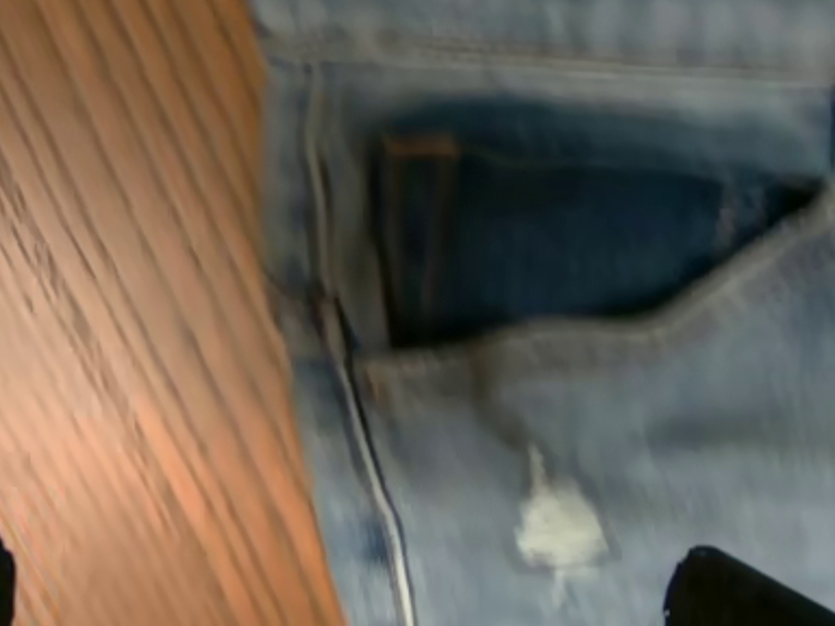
the denim @ (651,194) from fingertips, gripper axes (centimetres) ... right 6.2; up 3.4; forward 6.7
